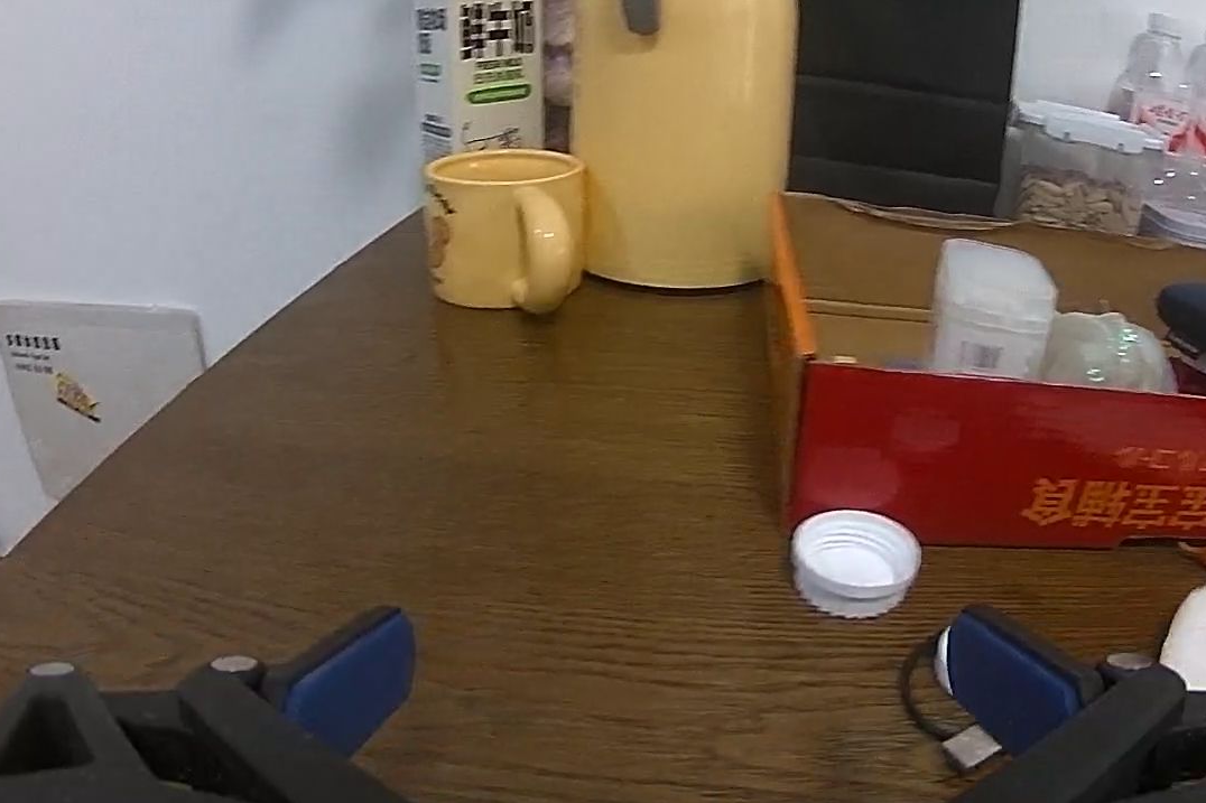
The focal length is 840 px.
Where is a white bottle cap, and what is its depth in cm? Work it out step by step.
Pixel: (857, 563)
Opposite edges: (790, 564), (920, 564)
Apparent size = 920 - 790 = 130 px
Real size ≈ 4.3 cm
Depth = focal length * real size / apparent size = 840 * 4.3 / 130 = 27.8 cm
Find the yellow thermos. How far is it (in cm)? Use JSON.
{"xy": [689, 74], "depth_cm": 45.1}
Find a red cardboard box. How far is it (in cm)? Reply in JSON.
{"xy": [1115, 466], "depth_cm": 27.1}
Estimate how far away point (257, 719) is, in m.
0.078
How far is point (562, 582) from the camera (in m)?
0.270
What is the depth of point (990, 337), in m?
0.300
